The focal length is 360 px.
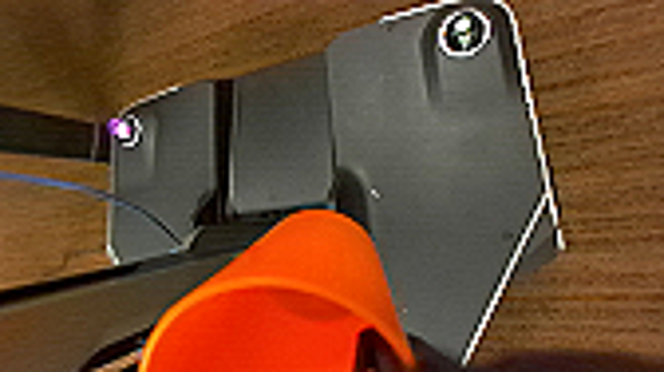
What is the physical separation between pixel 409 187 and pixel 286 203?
18.7cm

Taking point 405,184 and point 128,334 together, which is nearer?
point 128,334

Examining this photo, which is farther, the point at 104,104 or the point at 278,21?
the point at 104,104

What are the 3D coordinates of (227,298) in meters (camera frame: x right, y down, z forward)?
(-0.040, 0.044, 0.139)

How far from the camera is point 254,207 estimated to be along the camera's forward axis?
54.1 centimetres

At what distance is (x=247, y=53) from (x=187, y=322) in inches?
28.97

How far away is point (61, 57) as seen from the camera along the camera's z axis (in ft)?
3.303

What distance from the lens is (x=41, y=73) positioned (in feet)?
3.349

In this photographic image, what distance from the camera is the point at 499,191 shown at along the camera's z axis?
0.378 metres

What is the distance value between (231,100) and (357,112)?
247 mm

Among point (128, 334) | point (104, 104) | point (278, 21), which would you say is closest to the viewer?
point (128, 334)

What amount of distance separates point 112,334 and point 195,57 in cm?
76.0

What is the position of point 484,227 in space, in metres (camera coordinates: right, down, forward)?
(0.162, 0.044, 0.377)

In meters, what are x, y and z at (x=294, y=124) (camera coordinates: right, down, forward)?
(-0.055, -0.093, 0.537)

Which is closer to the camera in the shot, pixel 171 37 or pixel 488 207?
pixel 488 207

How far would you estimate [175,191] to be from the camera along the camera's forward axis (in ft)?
1.858

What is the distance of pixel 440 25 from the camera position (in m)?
0.421

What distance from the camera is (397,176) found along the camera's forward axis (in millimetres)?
422

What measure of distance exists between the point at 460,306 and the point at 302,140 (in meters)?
0.304

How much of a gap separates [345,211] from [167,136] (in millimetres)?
347

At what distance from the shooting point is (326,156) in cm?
50.1

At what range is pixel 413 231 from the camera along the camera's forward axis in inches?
15.92

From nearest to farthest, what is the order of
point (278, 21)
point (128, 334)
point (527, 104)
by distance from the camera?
point (128, 334), point (527, 104), point (278, 21)
